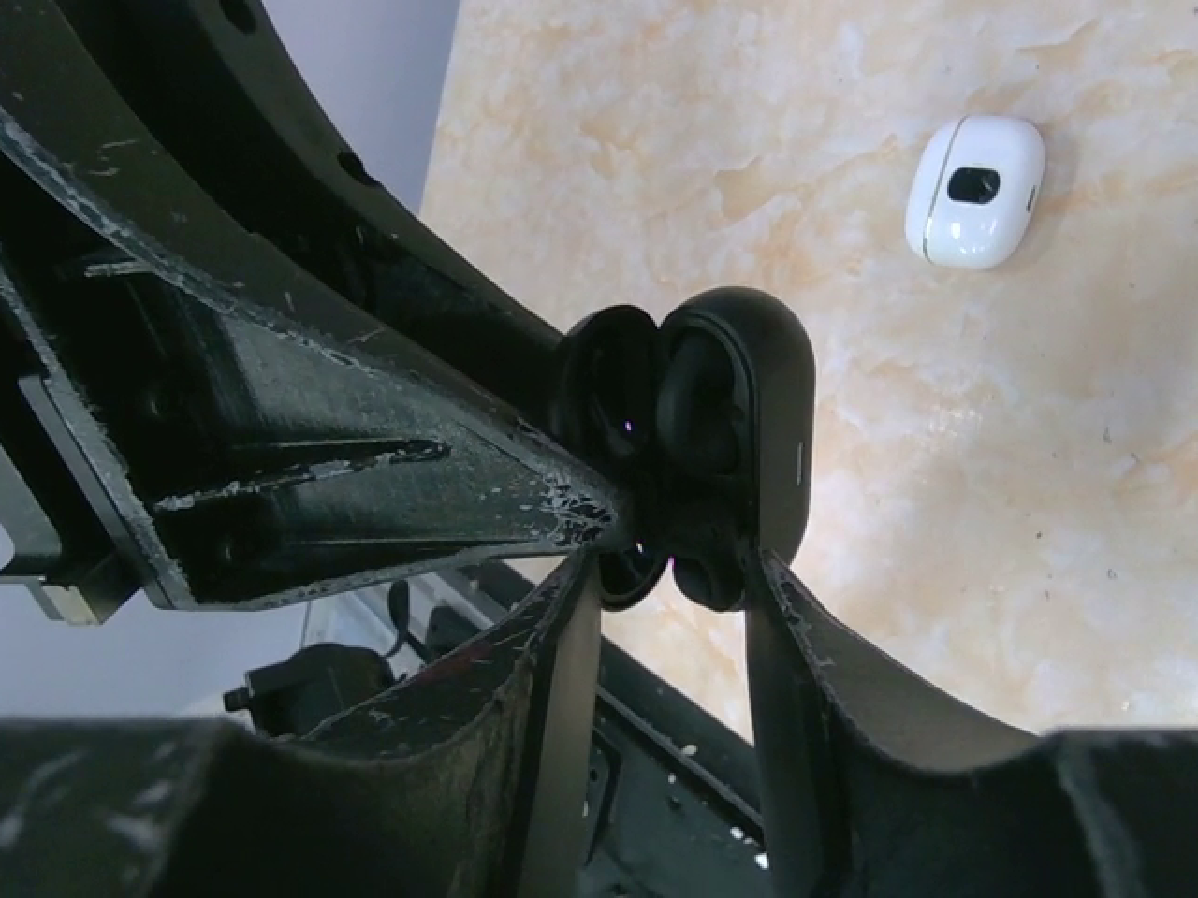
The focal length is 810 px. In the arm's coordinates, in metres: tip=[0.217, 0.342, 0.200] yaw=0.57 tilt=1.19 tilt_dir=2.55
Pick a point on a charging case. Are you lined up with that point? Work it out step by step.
Charging case: at (742, 403)
Where the gripper would land if lowered vertically: (697, 566)
Offset right in the image ≈ 0.019 m
Offset up in the image ≈ 0.027 m
Image right, in the arm's axes = (cos(yaw), sin(yaw)) = (cos(0.57), sin(0.57)) = (0.842, 0.540)
Image up, in the arm's axes = (-sin(yaw), cos(yaw)) = (-0.540, 0.842)
Move = offset right * image right + offset up * image up = 0.019 * (0.842, 0.540) + 0.027 * (-0.540, 0.842) = (0.001, 0.033) m
New position = tip + move = (0.217, 0.342) + (0.001, 0.033) = (0.218, 0.375) m
Distance to move = sqrt(0.001^2 + 0.033^2) = 0.033 m
Lined up (within 0.02 m)? 0.033 >= 0.02, so no
